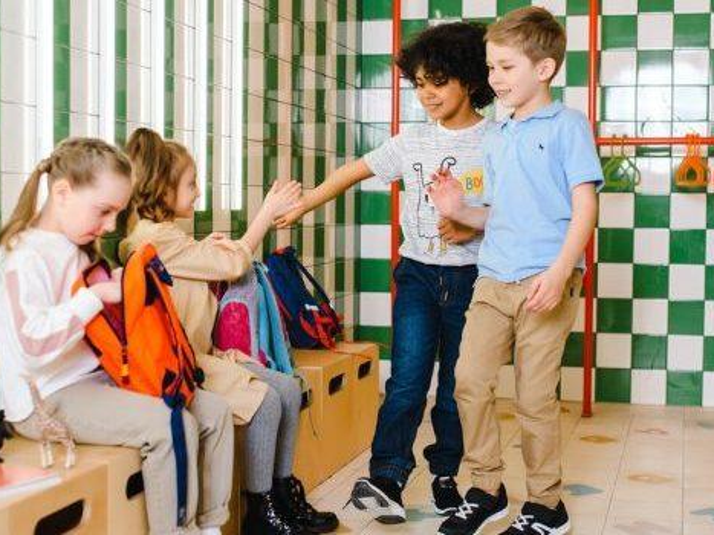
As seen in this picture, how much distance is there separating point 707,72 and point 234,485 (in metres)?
2.67

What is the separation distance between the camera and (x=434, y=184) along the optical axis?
2.77 metres

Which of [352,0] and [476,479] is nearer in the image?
[476,479]

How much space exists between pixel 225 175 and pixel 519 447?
1.30 m

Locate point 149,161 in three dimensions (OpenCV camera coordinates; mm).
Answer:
(-478, -244, 2727)

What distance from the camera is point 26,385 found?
2292 millimetres

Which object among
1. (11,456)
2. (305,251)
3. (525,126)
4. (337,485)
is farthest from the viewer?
(305,251)

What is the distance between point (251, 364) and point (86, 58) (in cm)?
81

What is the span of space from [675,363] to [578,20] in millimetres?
1376

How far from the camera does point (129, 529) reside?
2262mm

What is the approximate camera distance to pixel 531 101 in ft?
8.80

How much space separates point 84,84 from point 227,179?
810 mm

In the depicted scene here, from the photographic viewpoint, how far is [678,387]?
4.59 meters

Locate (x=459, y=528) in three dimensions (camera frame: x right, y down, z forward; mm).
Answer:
(238, 605, 2747)

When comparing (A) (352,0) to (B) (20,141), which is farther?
(A) (352,0)

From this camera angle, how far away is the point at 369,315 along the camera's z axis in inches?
191

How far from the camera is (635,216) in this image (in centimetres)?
456

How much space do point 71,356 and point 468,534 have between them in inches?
40.4

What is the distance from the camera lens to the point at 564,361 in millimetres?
4660

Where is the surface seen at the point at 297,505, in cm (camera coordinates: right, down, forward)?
(-14, 56, 282)

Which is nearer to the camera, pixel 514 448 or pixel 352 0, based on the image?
pixel 514 448

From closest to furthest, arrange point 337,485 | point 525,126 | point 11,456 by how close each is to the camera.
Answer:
point 11,456, point 525,126, point 337,485

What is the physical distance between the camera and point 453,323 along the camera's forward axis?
9.54 ft
